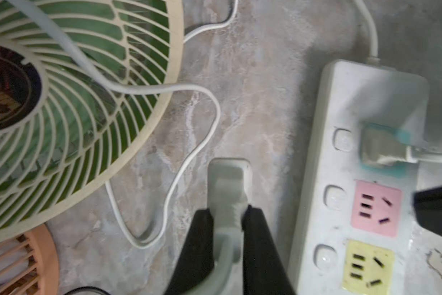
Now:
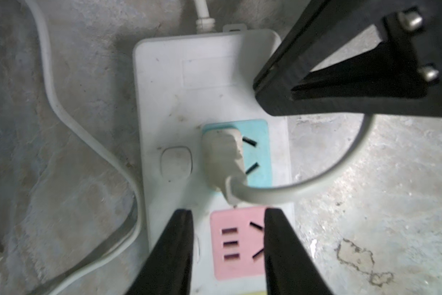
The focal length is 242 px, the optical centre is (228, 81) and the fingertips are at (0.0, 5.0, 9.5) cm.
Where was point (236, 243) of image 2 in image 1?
[370, 207]
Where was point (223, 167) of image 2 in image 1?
[379, 153]
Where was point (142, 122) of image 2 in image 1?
[328, 107]
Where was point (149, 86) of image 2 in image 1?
[338, 87]
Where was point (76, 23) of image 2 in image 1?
[282, 36]
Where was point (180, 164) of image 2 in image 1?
[347, 141]
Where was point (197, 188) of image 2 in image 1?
[353, 161]
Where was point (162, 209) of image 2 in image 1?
[327, 165]
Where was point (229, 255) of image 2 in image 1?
[363, 212]
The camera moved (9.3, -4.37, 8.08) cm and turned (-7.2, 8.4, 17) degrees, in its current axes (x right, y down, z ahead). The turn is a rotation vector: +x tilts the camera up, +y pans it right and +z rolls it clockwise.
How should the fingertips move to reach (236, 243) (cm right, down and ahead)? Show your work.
Match in image 1: (370, 207)
Lens distortion: small
Corrected for the turn = (370, 207) rotated by (7.2, -8.4, -17) degrees = (344, 127)
Disparity in y = 127 − 243 = -116 px
Pixels from centre = 127 − 81 = 46 px
Depth = (focal length × move down − pixels from centre × move ahead) ÷ disparity = (242 × (-4.37) − 46 × 8.08) ÷ (-116) = (-1057.54 − 371.68) ÷ (-116) = -1429.22 ÷ (-116) = 12.3 cm
Right of the camera ≈ 0.4 cm
Down from the camera ≈ 7.7 cm
Offset = (right, down, depth) − fingertips = (0.4, 7.7, 12.3) − (0.0, 5.0, 9.5) = (0.4, 2.7, 2.8) cm
Between the fingers? no
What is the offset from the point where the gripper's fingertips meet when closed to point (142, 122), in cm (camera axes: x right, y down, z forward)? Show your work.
Match in image 1: (328, 107)
Lens distortion: small
Corrected for the turn = (328, 107) rotated by (7.2, -8.4, -17) degrees = (288, 53)
Disparity in x = 288 − 142 = 146 px
Pixels from centre = 288 − 228 = 60 px
Depth = (focal length × move right − pixels from centre × move ahead) ÷ disparity = (242 × 9.3 − 60 × 8.08) ÷ 146 = (2250.6 − 484.8) ÷ 146 = 1765.8 ÷ 146 = 12.1 cm
Right of the camera = (x − centre x) × depth ÷ focal length = (142 − 228) × 12.1 ÷ 242 = -4.3 cm
Down from the camera = (y − centre y) × depth ÷ focal length = (122 − 81) × 12.1 ÷ 242 = 2.0 cm
Offset = (right, down, depth) − fingertips = (-4.3, 2.0, 12.1) − (0.0, 5.0, 9.5) = (-4.3, -3.0, 2.6) cm
Between the fingers? no
